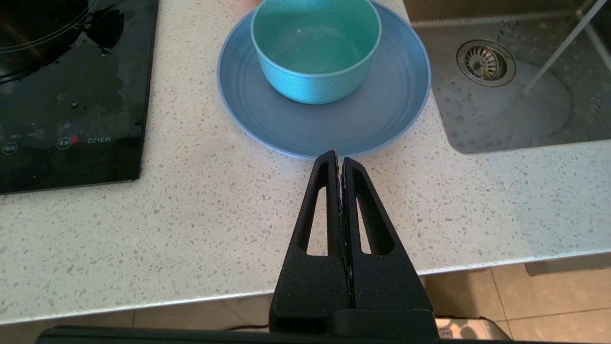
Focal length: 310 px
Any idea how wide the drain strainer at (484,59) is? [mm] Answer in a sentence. The physical width of the drain strainer at (484,59) comes out to 65mm.
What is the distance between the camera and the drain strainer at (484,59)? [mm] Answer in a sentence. In camera coordinates, the drain strainer at (484,59) has a depth of 344mm.
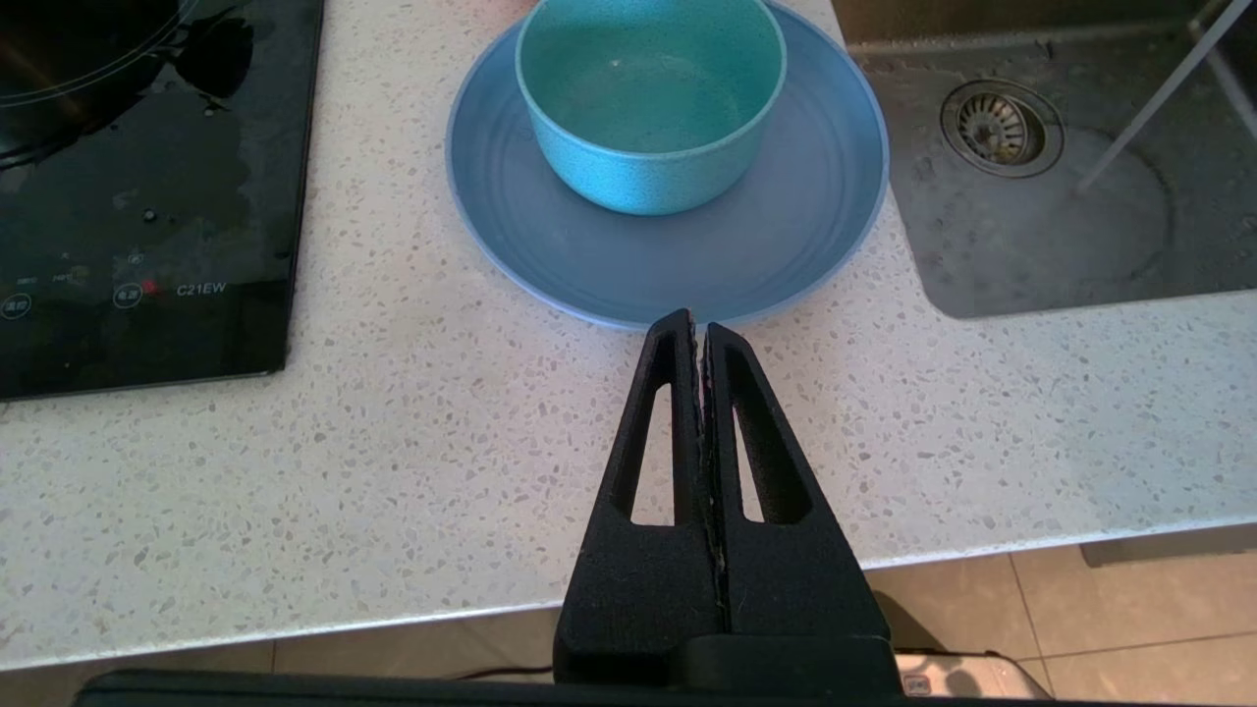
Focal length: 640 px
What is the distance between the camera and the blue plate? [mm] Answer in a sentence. In camera coordinates, the blue plate has a depth of 294mm.
